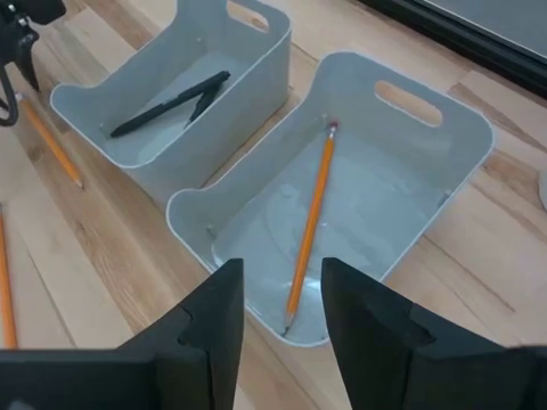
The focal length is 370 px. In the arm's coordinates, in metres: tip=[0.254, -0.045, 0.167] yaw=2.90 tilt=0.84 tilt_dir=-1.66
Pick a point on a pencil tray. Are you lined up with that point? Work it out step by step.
Pencil tray: at (407, 160)
Going straight down, the gripper lands at: (303, 343)
Error right in the image ≈ 0.098 m
Error up in the image ≈ 0.146 m
Image right, in the arm's axes = (cos(yaw), sin(yaw)) = (cos(2.90), sin(2.90)) = (-0.971, 0.239)
Image up, in the arm's axes = (-sin(yaw), cos(yaw)) = (-0.239, -0.971)
Move = error right × image right + error up × image up = 0.098 × (-0.971, 0.239) + 0.146 × (-0.239, -0.971) = (-0.130, -0.118) m
New position = tip + move = (0.254, -0.045) + (-0.130, -0.118) = (0.124, -0.163) m
Length of the move = √((-0.130)² + (-0.118)²) = 0.176 m
Lined up (within 0.02 m)? 0.176 ≥ 0.02, so no
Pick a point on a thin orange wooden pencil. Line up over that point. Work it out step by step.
Thin orange wooden pencil: at (34, 119)
Going straight down, the gripper lands at: (303, 343)
Error right in the image ≈ -0.292 m
Error up in the image ≈ 0.253 m
Image right, in the arm's axes = (cos(yaw), sin(yaw)) = (cos(2.90), sin(2.90)) = (-0.971, 0.239)
Image up, in the arm's axes = (-sin(yaw), cos(yaw)) = (-0.239, -0.971)
Move = error right × image right + error up × image up = -0.292 × (-0.971, 0.239) + 0.253 × (-0.239, -0.971) = (0.223, -0.315) m
New position = tip + move = (0.254, -0.045) + (0.223, -0.315) = (0.477, -0.360) m
Length of the move = √(0.223² + (-0.315)²) = 0.386 m
Lined up before moving (within 0.02 m)? 0.386 ≥ 0.02, so no
